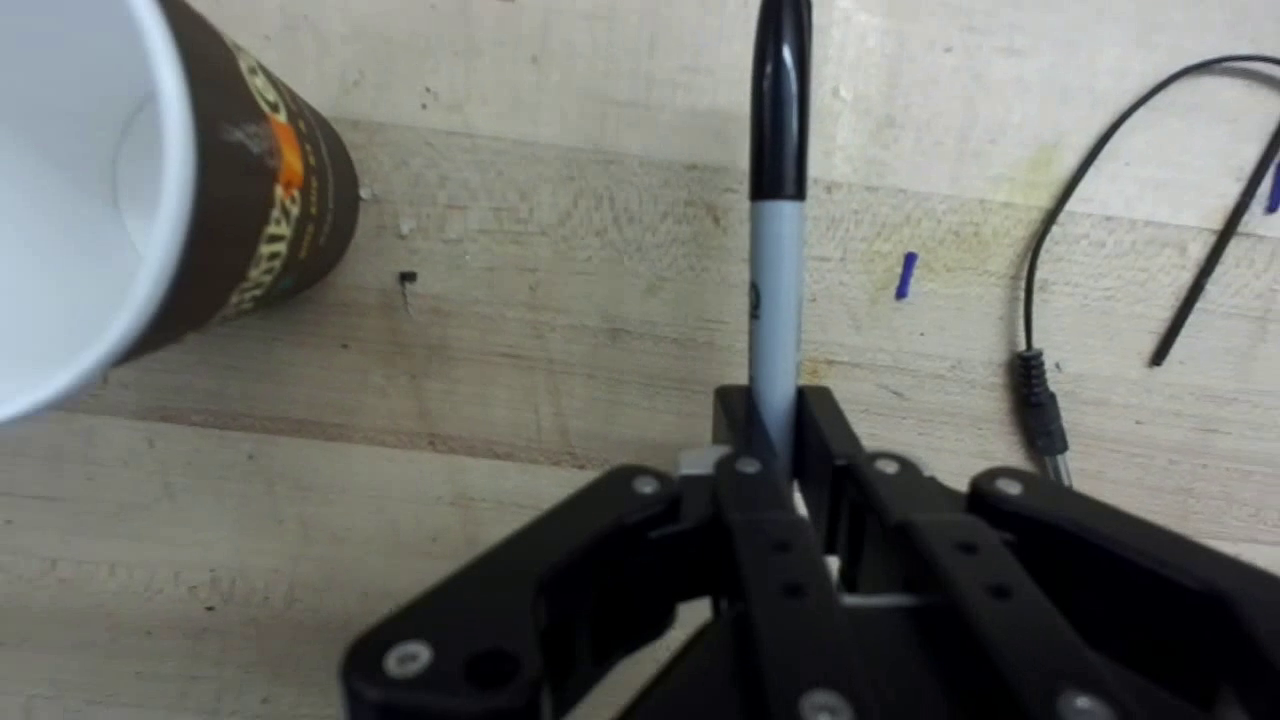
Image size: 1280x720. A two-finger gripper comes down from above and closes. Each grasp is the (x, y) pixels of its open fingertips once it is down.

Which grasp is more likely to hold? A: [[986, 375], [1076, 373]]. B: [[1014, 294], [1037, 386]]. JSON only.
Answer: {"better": "A", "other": "too_narrow"}

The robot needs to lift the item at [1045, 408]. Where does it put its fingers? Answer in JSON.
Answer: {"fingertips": [[977, 345], [1074, 336]]}

